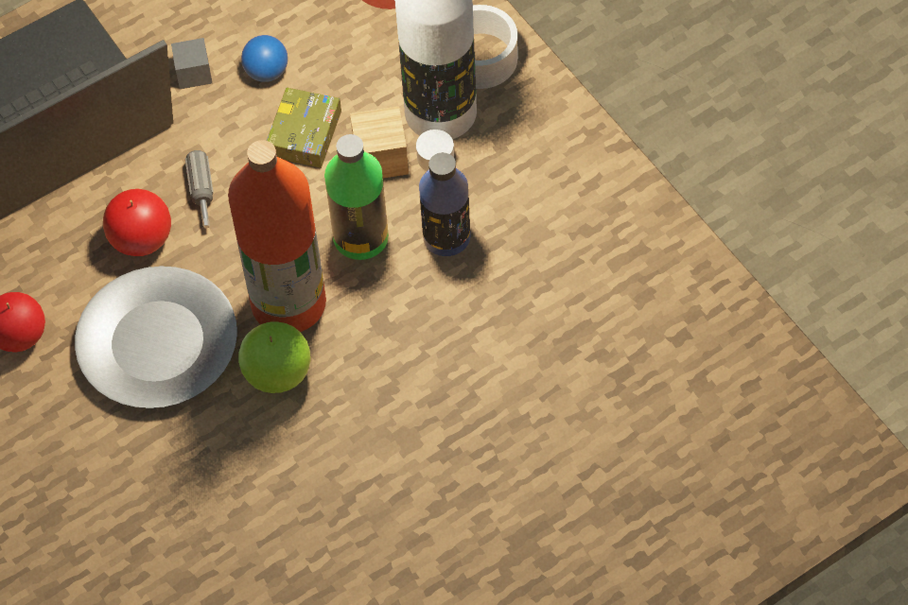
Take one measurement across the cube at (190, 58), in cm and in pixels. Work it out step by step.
Physical span ~ 5.6 cm
Edge pixels: (187, 40), (195, 86)
Apparent span = sqrt((195 - 187)**2 + (86 - 40)**2) = 47 px
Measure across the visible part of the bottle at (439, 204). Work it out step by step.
Physical span ~ 5.5 cm
Edge pixels: (420, 206), (468, 202)
Apparent span = sqrt((468 - 420)**2 + (206 - 202)**2) = 48 px
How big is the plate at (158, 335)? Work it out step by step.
Physical span ~ 18.6 cm
Edge pixels: (76, 356), (235, 317)
Apparent span = sqrt((235 - 76)**2 + (356 - 317)**2) = 164 px
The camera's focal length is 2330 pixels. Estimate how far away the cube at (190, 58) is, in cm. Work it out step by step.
Distance = focal length * physical span / apparent span = 2330 * 5.6 / 47 = 277.6 cm
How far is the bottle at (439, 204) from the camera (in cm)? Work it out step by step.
Distance = focal length * physical span / apparent span = 2330 * 5.5 / 48 = 267.0 cm
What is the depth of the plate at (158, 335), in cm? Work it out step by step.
Distance = focal length * physical span / apparent span = 2330 * 18.6 / 164 = 264.3 cm
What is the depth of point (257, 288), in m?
2.62
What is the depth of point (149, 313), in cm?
270.5
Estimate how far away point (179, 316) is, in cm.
270.2
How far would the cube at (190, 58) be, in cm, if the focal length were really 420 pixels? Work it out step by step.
Distance = focal length * physical span / apparent span = 420 * 5.6 / 47 = 50.0 cm
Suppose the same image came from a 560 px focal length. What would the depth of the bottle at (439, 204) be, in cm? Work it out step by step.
Distance = focal length * physical span / apparent span = 560 * 5.5 / 48 = 64.2 cm
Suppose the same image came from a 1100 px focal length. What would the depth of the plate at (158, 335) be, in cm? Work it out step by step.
Distance = focal length * physical span / apparent span = 1100 * 18.6 / 164 = 124.8 cm
